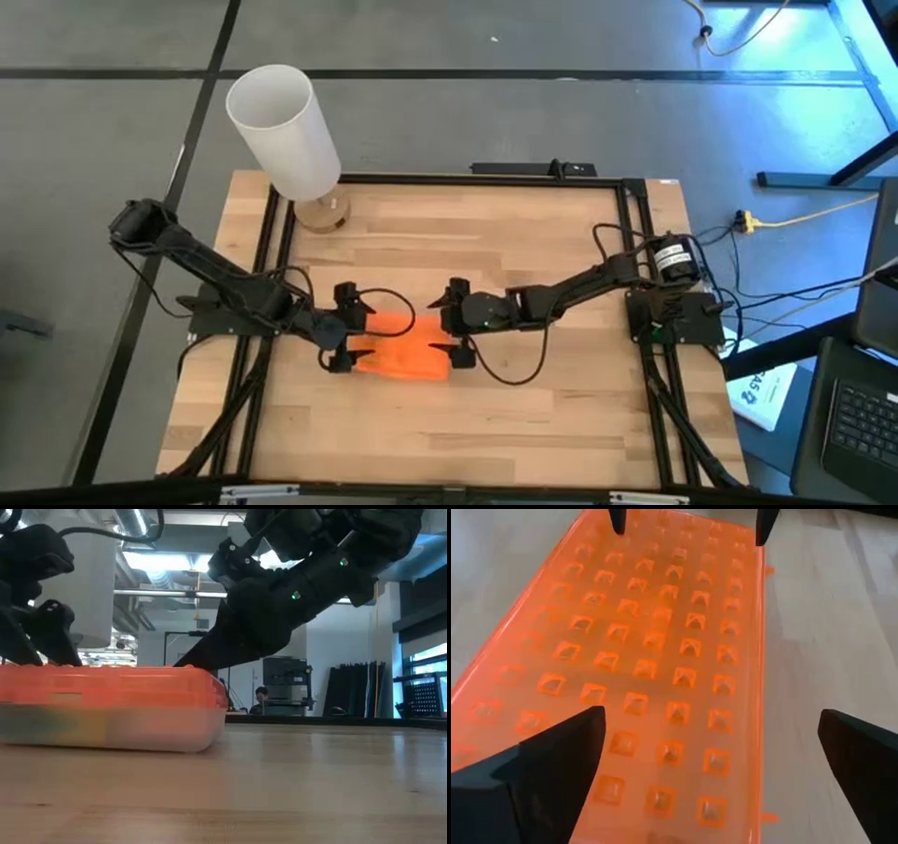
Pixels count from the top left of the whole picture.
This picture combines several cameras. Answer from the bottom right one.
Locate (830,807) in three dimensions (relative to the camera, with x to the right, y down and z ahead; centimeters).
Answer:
(8.4, 7.1, 15.9)

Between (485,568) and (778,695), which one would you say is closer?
(778,695)

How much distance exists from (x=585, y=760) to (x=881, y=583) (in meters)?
0.323

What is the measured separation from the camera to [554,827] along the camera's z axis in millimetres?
76

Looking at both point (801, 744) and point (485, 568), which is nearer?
point (801, 744)

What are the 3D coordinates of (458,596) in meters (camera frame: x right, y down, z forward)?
(-0.148, -0.055, 0.212)

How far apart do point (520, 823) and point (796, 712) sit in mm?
169

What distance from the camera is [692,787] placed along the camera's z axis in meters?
0.118

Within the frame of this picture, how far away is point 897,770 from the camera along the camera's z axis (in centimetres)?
7.1

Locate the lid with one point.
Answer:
[658,639]

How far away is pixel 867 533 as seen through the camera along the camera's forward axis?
0.339 meters

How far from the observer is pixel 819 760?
17.3 cm

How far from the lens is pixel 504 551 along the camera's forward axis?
9.61 inches

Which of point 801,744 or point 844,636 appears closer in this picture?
point 801,744

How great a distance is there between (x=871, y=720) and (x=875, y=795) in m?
0.140

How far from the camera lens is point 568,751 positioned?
81mm

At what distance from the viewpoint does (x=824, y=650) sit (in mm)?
226

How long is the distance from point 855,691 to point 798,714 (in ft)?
0.176
